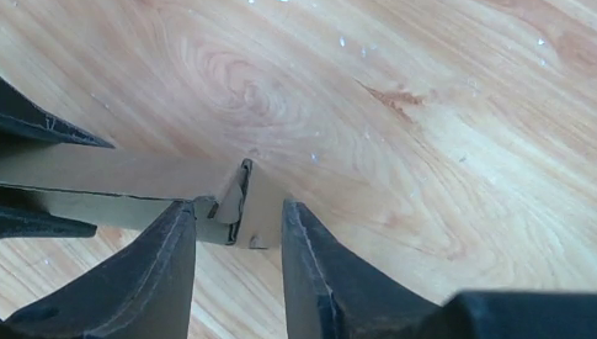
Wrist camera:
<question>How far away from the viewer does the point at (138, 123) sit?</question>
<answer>252 millimetres</answer>
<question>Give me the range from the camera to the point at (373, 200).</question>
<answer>234 millimetres</answer>
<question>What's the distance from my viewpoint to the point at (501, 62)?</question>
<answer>234 millimetres</answer>
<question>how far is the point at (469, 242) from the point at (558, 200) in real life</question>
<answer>38 millimetres</answer>
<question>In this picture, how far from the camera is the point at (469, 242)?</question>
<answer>228 millimetres</answer>
